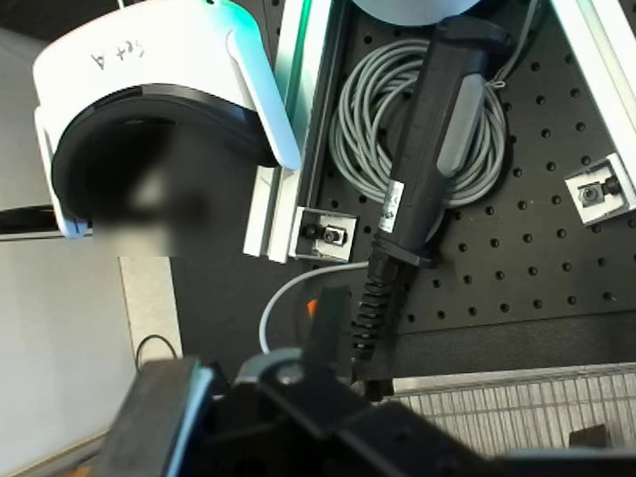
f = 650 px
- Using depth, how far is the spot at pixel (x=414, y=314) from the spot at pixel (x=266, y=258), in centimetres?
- Best guess: 15 cm.
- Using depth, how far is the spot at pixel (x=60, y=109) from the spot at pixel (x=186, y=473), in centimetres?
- Best guess: 43 cm.
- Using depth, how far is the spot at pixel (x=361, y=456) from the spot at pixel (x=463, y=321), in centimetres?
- Best guess: 44 cm.
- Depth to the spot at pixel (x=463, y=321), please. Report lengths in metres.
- Estimated at 0.51 m.
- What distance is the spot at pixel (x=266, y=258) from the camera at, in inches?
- 23 in or so.
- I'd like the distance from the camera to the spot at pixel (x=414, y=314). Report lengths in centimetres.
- Around 53 cm.
